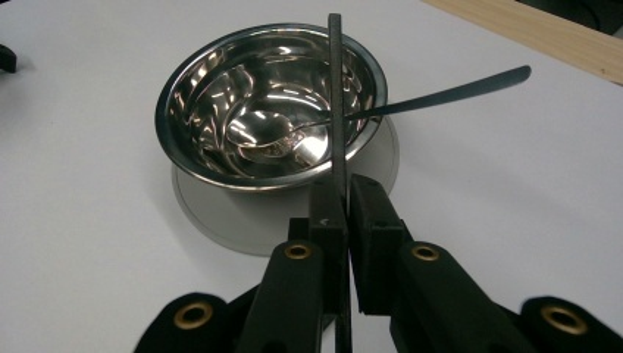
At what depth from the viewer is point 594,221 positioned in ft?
0.62

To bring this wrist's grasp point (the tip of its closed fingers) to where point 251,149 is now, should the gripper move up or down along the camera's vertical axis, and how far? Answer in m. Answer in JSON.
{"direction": "up", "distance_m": 0.025}

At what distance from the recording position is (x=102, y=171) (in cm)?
23.2

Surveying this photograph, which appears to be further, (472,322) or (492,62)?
(492,62)

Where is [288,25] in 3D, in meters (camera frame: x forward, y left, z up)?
(0.225, 0.016, 0.106)

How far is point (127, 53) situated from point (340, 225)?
0.32 metres

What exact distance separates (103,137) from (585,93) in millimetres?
374

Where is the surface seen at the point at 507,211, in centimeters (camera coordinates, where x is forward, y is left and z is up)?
(19.5, -12.1, -2.1)

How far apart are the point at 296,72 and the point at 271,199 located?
0.10m

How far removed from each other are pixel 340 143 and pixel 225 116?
141 millimetres

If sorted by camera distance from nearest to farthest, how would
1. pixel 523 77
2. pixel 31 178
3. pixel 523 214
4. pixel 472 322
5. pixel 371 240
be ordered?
pixel 472 322 → pixel 371 240 → pixel 523 77 → pixel 523 214 → pixel 31 178

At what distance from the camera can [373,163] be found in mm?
215

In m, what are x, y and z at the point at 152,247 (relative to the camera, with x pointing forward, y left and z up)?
(0.197, 0.099, -0.044)

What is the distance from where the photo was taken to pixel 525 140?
0.22 metres

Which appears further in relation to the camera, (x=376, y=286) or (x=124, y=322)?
(x=124, y=322)

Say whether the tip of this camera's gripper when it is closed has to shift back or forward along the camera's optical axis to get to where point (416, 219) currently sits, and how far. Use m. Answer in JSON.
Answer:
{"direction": "forward", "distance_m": 0.084}

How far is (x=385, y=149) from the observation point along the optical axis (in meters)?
0.22

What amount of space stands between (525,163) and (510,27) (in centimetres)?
19.3

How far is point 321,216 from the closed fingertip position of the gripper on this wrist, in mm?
35

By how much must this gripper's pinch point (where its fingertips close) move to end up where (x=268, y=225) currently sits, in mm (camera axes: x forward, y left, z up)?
(83, 35, -24)

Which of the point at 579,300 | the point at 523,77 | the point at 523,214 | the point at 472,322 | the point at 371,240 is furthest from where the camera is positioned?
the point at 523,214

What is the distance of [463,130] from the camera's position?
23.1cm

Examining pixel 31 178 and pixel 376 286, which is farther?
pixel 31 178

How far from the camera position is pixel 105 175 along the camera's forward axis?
0.753 feet

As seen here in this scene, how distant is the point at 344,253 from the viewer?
76mm

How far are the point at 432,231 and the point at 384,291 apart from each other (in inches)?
5.16

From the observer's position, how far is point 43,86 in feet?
0.95
